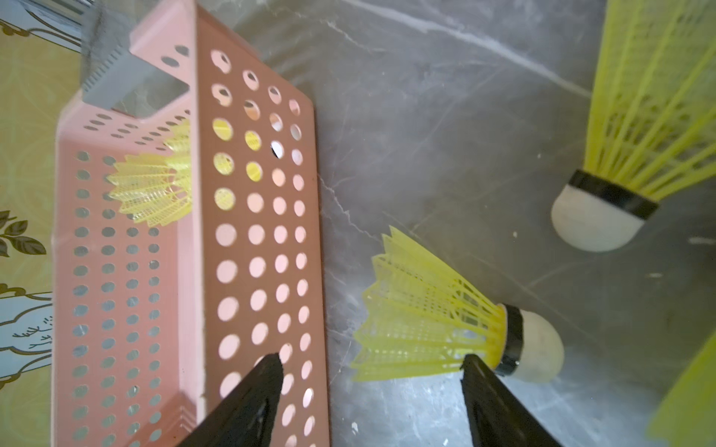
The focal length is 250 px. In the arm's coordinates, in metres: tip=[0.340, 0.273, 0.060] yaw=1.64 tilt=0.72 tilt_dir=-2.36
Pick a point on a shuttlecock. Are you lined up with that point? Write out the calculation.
Shuttlecock: at (625, 148)
Going straight down, the gripper lands at: (413, 328)
Error right in the image ≈ 0.081 m
Error up in the image ≈ 0.075 m
Image right, in the arm's axes = (cos(yaw), sin(yaw)) = (cos(1.64), sin(1.64)) = (-0.069, 0.998)
Image up, in the arm's axes = (-sin(yaw), cos(yaw)) = (-0.998, -0.069)
Move = error right × image right + error up × image up = 0.081 × (-0.069, 0.998) + 0.075 × (-0.998, -0.069) = (-0.080, 0.076) m
New position = tip + move = (0.340, 0.273) + (-0.080, 0.076) = (0.260, 0.349) m
Length of the move = √((-0.080)² + 0.076²) = 0.110 m
Lined up (within 0.02 m)? 0.110 ≥ 0.02, so no
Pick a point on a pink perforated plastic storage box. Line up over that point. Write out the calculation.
Pink perforated plastic storage box: at (180, 300)
Going straight down, the gripper lands at: (413, 328)
Error right in the image ≈ -0.247 m
Error up in the image ≈ -0.013 m (measured parallel to the ground, though from here the point appears above the landing spot)
Image right, in the arm's axes = (cos(yaw), sin(yaw)) = (cos(1.64), sin(1.64)) = (-0.069, 0.998)
Image up, in the arm's axes = (-sin(yaw), cos(yaw)) = (-0.998, -0.069)
Move = error right × image right + error up × image up = -0.247 × (-0.069, 0.998) + (-0.013) × (-0.998, -0.069) = (0.030, -0.246) m
New position = tip + move = (0.340, 0.273) + (0.030, -0.246) = (0.370, 0.027) m
Length of the move = √(0.030² + (-0.246)²) = 0.248 m
Lined up already (within 0.02 m)? 0.248 ≥ 0.02, so no
